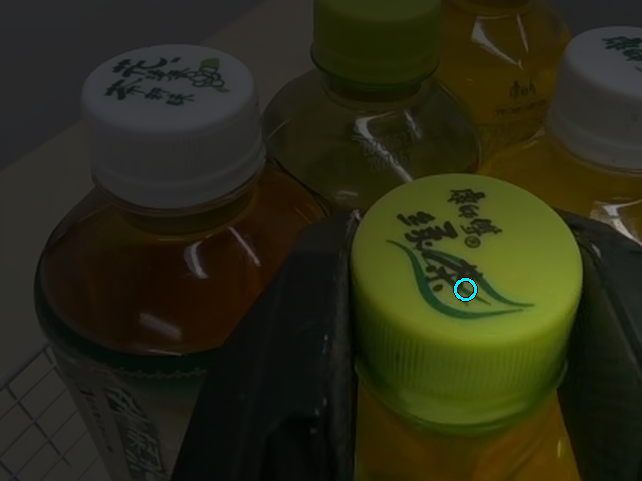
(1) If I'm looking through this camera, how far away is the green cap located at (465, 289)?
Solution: 7.4 cm
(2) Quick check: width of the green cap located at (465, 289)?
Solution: 2.7 cm
